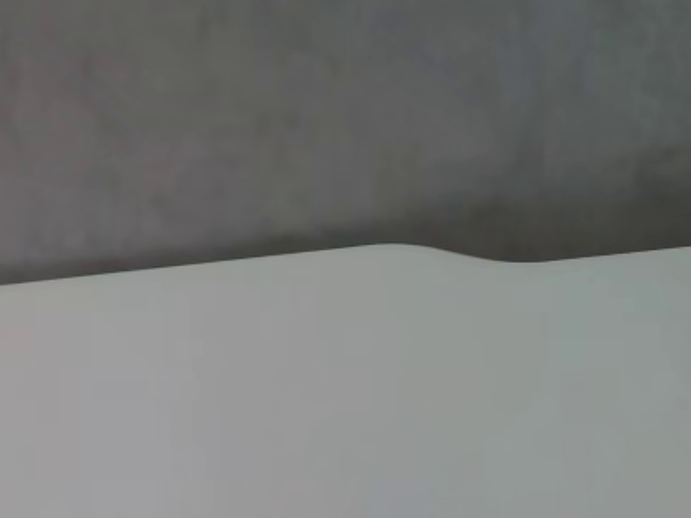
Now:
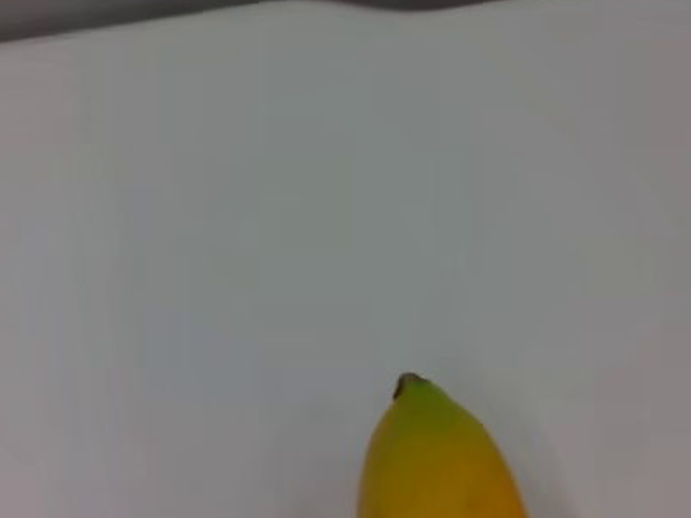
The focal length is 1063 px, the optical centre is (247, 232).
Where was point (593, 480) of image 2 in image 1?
out of view
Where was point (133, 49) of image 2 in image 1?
[243, 272]
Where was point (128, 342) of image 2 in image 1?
out of view
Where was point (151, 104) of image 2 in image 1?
[257, 326]
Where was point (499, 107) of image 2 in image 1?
[602, 351]
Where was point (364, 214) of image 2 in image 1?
[466, 451]
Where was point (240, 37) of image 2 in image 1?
[345, 266]
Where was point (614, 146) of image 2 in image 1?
out of view
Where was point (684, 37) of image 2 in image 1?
out of view
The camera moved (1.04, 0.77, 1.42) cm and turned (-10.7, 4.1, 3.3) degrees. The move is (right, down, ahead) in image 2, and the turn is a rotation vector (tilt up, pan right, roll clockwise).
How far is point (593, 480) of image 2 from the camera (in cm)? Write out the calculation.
Same point in image 1: out of view, so can't triangulate
Depth ≈ 29.9 cm
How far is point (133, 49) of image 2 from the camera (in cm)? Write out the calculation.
Same point in image 1: (243, 272)
Lens distortion: small
Without the rotation = (243, 272) rotated by (10.7, -4.1, -3.3) degrees = (163, 75)
Shift in x = 163 - 133 = 30 px
Pixels from centre = 163 - 247 = -84 px
Depth = (focal length · move right - pixels from centre · move ahead) / shift = (1063 · 1.04 - (-84) · 1.42) / 30 = (1105.52 - (-119.28)) / 30 = 1224.8 / 30 = 40.8 cm
